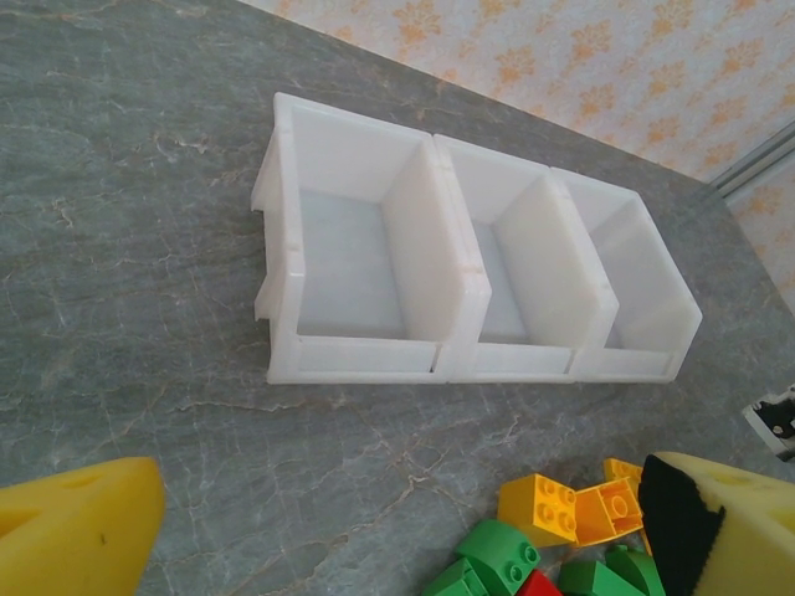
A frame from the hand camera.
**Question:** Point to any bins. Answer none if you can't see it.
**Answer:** <454, 268>

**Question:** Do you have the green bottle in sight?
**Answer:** No

